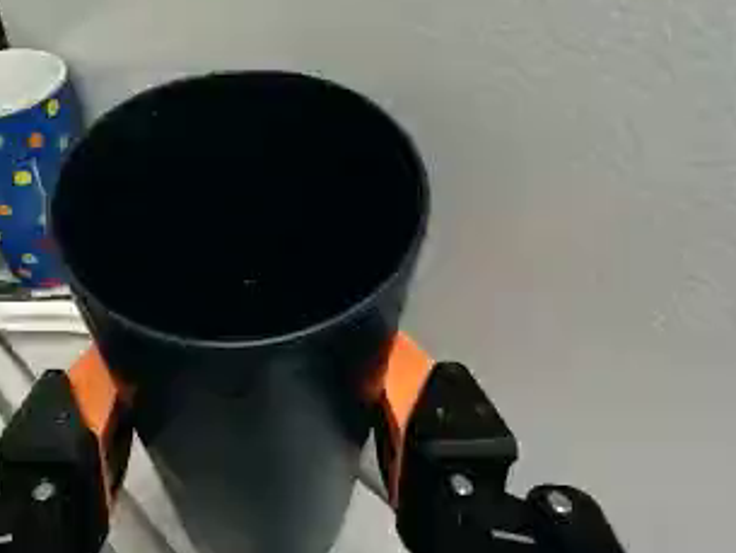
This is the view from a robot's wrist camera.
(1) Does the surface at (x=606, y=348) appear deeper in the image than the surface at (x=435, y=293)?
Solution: no
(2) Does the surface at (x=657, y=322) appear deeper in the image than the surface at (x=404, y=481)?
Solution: yes
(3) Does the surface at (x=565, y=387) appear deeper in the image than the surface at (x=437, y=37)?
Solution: yes
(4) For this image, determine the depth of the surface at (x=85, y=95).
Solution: approx. 0.322 m
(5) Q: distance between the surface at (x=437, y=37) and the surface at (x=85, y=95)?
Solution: approx. 0.253 m
